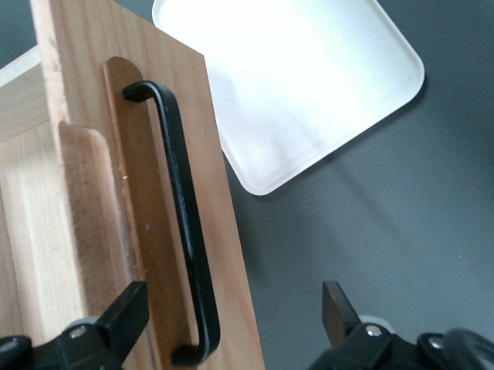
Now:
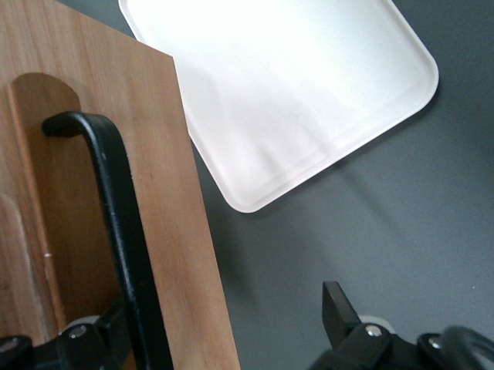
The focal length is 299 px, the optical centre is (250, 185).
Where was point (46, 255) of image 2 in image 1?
[124, 177]
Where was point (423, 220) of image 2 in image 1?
[414, 197]
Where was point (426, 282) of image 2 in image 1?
[418, 253]
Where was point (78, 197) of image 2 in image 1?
[142, 144]
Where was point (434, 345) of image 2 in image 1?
on the gripper
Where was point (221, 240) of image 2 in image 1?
[237, 221]
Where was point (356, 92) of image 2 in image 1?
[355, 88]
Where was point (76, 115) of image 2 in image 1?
[146, 83]
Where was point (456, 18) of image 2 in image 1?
[438, 24]
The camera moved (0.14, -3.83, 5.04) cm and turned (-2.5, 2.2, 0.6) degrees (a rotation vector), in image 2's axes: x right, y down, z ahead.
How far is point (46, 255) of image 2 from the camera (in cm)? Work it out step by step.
In image 1: (124, 177)
Lens distortion: small
Without the rotation = (124, 177) rotated by (2.5, -2.2, -0.6) degrees = (110, 165)
Parallax in y = 165 - 255 = -90 px
Pixels from centre = 165 - 185 = -20 px
Depth = (focal length * move down - pixels from centre * move ahead) / parallax = (299 * (-3.83) - (-20) * 5.04) / (-90) = (-1145.17 - (-100.8)) / (-90) = -1044.37 / (-90) = 11.6 cm
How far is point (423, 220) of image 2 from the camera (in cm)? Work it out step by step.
In image 1: (414, 197)
Lens distortion: small
Without the rotation = (414, 197) rotated by (2.5, -2.2, -0.6) degrees = (399, 182)
Parallax in y = 182 - 220 = -38 px
Pixels from centre = 182 - 185 = -3 px
Depth = (focal length * move down - pixels from centre * move ahead) / parallax = (299 * (-3.83) - (-3) * 5.04) / (-38) = (-1145.17 - (-15.12)) / (-38) = -1130.05 / (-38) = 29.7 cm
